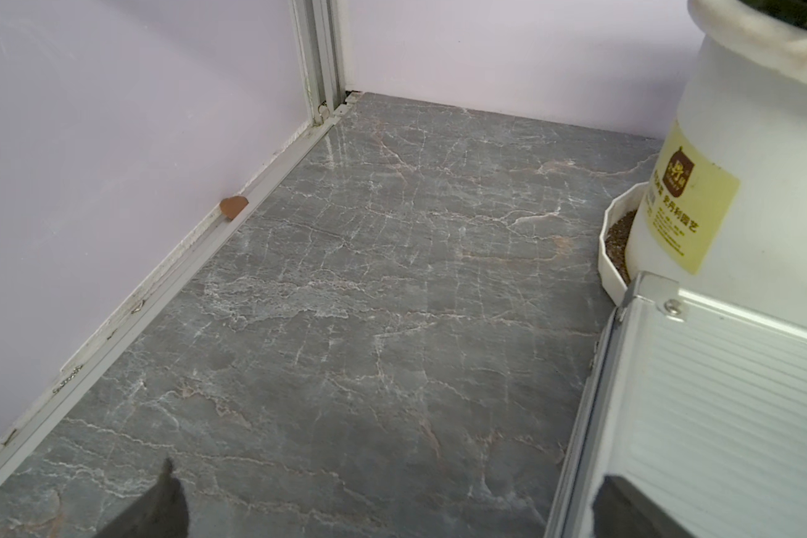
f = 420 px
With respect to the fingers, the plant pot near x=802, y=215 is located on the right.
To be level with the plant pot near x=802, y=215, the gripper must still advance 3 in.
